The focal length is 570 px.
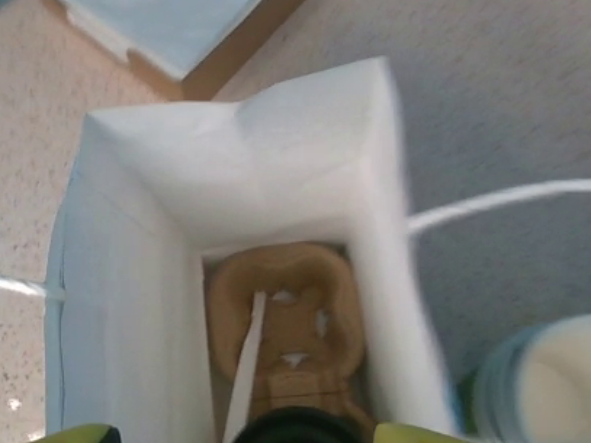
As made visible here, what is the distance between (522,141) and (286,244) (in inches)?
8.68

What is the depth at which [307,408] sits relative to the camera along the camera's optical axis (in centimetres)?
31.0

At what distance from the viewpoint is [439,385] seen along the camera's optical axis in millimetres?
176

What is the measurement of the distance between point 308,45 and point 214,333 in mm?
277

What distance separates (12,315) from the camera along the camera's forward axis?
17.67 inches

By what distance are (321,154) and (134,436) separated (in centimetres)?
14.7

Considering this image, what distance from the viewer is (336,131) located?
0.758 feet

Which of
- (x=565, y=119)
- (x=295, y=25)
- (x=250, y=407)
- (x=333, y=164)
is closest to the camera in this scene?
(x=333, y=164)

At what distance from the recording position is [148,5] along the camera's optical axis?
1.542 feet

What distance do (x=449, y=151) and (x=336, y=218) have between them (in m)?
0.168

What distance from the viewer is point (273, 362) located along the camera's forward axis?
42.0 centimetres

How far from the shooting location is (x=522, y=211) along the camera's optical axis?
18.44 inches

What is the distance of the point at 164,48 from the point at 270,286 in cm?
20.9

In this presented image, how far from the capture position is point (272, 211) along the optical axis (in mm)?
328

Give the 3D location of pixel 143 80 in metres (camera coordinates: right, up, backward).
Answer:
(-0.139, 0.128, -0.510)

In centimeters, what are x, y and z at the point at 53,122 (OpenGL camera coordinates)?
(-22.3, 9.1, -50.5)

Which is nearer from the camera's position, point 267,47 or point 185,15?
point 185,15

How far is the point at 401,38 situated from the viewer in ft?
1.714

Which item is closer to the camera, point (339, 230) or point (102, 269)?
point (102, 269)

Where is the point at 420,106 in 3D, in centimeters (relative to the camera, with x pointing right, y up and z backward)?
(10.5, 9.7, -50.0)

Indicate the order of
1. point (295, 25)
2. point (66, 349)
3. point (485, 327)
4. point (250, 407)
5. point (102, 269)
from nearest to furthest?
point (66, 349), point (102, 269), point (250, 407), point (485, 327), point (295, 25)

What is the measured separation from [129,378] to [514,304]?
31.1 centimetres

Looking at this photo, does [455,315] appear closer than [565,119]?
Yes
